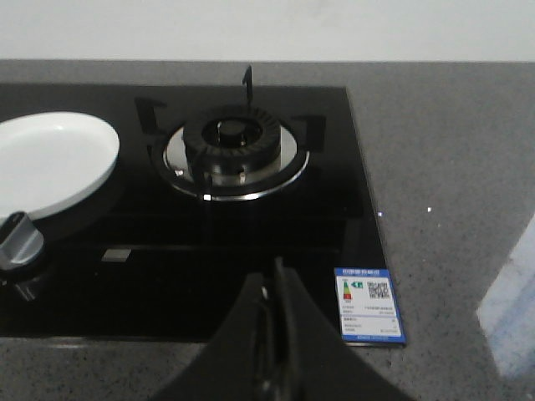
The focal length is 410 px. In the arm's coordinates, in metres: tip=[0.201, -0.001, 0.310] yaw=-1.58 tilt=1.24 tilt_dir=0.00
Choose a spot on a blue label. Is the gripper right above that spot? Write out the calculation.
Blue label: pixel (368, 305)
Spot straight below the gripper: below the picture
Offset right in the picture: about 0.070 m
Offset up in the picture: about 0.126 m
Picture right, in the arm's axes = (cos(yaw), sin(yaw)) = (cos(-1.58), sin(-1.58)) = (-0.009, -1.000)
Picture up, in the arm's axes = (-sin(yaw), cos(yaw)) = (1.000, -0.009)
Move = offset right * picture right + offset up * picture up = 0.070 * (-0.009, -1.000) + 0.126 * (1.000, -0.009) = (0.125, -0.071) m
New position = tip + move = (0.201, -0.001) + (0.125, -0.071) = (0.326, -0.072) m
Length of the move = sqrt(0.125^2 + (-0.071)^2) = 0.144 m
Lined up (within 0.02 m)? 0.144 >= 0.02, so no
